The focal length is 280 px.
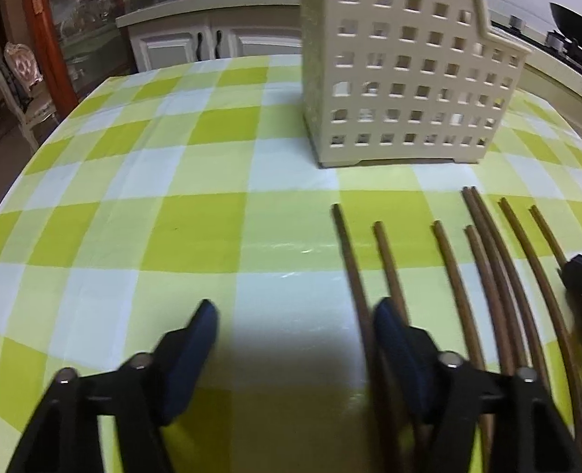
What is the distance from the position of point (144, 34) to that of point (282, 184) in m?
0.902

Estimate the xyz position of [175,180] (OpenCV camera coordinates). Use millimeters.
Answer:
(-80, -38, 185)

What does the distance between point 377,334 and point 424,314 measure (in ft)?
0.105

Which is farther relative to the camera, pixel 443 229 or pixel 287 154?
pixel 287 154

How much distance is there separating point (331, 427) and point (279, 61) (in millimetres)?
388

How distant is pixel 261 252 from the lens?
0.148m

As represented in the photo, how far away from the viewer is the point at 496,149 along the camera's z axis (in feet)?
0.689

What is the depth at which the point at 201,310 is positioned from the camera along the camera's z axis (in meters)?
0.102

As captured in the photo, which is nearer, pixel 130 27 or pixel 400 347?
pixel 400 347

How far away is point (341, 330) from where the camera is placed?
122 millimetres

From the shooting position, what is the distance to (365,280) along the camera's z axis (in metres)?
0.136

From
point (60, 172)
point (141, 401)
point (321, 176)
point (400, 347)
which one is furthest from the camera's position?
point (60, 172)

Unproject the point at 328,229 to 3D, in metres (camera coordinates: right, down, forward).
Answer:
(0.021, -0.004, 0.156)

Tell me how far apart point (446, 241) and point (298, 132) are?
0.138m

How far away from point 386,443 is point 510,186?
208 millimetres

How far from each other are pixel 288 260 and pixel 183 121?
0.585 feet

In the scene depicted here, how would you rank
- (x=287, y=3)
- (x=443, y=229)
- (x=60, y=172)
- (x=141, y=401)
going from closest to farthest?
1. (x=141, y=401)
2. (x=443, y=229)
3. (x=60, y=172)
4. (x=287, y=3)

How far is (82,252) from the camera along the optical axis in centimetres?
14.9

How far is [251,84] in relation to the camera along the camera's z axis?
0.278m

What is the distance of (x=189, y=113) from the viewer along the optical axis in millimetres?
245

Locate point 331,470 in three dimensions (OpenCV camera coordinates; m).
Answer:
(0.015, 0.093, 0.084)

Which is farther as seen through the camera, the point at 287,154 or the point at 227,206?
the point at 287,154

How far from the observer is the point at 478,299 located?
0.125 m
